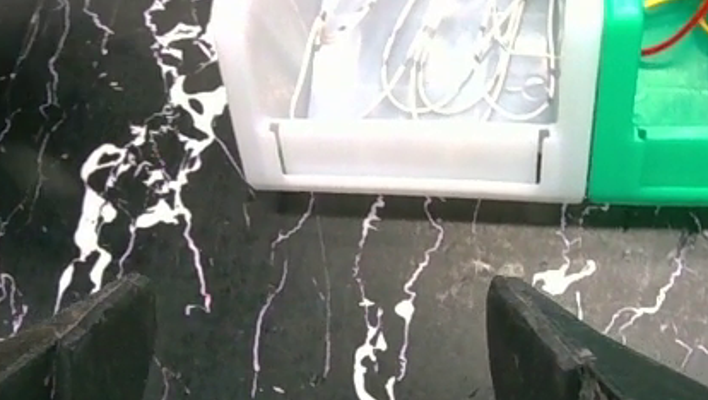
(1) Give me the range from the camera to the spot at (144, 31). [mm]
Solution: About 337 mm from the camera.
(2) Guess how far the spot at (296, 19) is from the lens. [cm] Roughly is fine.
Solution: It's about 28 cm away.
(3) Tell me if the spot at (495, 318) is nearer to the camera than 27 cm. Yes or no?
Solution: yes
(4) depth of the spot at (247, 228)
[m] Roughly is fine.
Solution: It's 0.30 m away.
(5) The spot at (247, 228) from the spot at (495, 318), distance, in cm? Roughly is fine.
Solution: 18 cm
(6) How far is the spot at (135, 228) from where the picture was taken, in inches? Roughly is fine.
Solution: 12 in or so.
